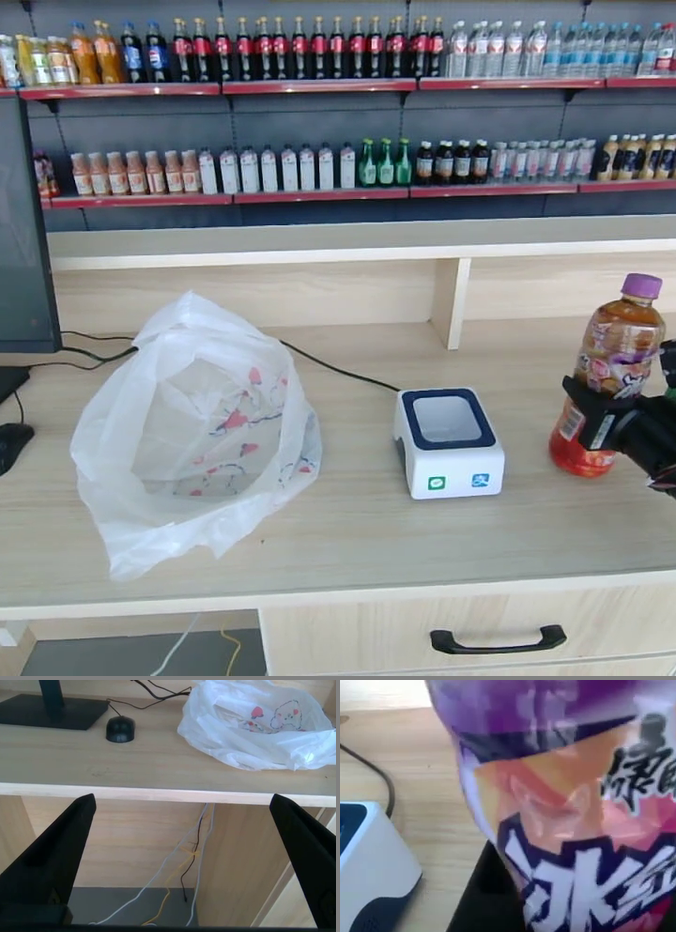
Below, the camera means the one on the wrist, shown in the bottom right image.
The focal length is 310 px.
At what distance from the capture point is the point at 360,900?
0.164 m

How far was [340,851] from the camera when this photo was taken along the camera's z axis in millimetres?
162

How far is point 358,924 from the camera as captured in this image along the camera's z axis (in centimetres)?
16.2

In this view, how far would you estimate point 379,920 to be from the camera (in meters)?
0.176
